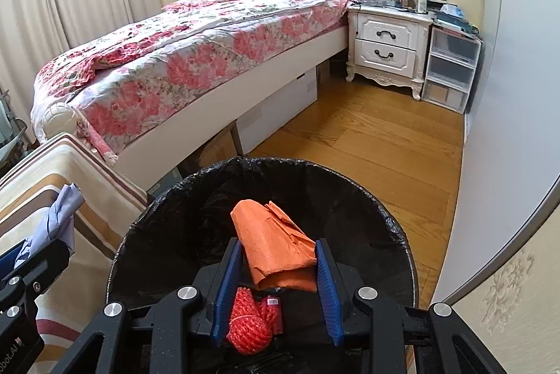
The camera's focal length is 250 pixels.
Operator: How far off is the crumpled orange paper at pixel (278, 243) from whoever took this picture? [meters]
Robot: about 0.112 meters
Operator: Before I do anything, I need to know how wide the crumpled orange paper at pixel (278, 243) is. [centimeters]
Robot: about 3.0 centimeters
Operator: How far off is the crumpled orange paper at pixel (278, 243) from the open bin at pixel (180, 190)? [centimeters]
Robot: about 18.4 centimeters
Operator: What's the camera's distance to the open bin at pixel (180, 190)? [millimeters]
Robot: about 261 millimeters
